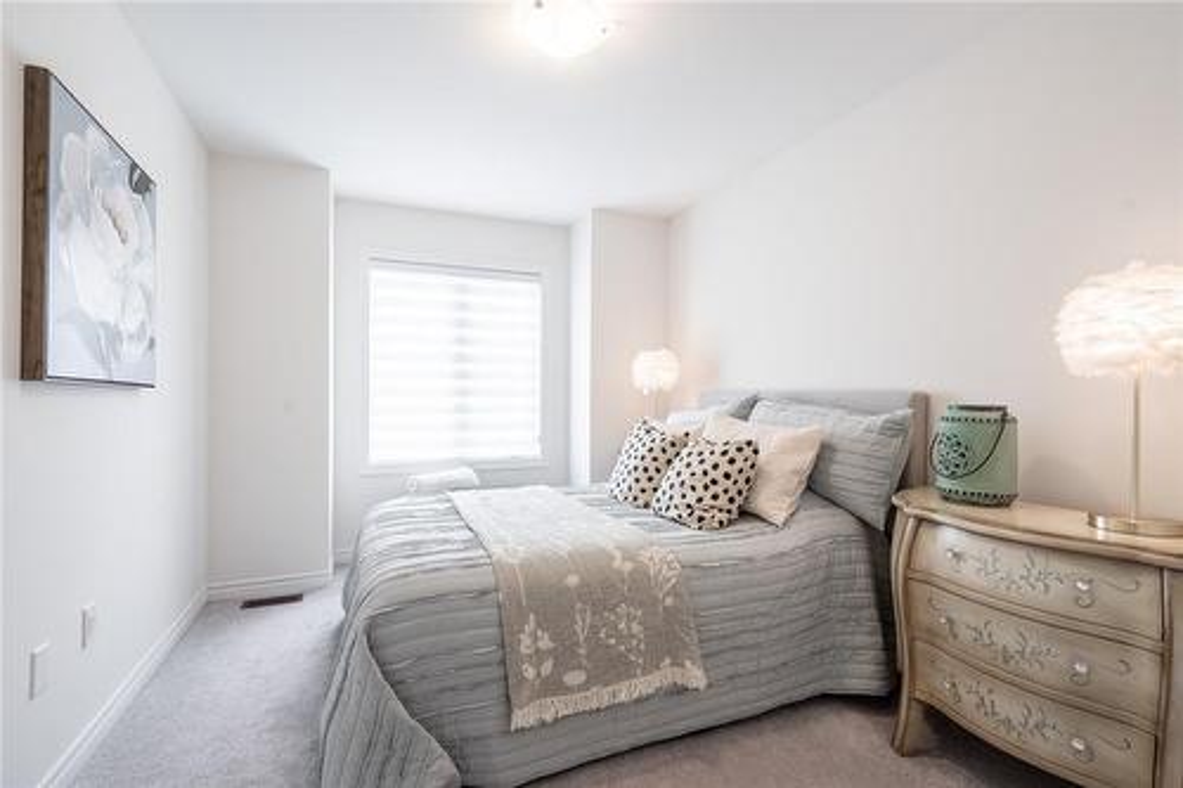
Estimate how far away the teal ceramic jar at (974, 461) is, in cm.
155.2
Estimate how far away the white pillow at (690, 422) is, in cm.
269.1
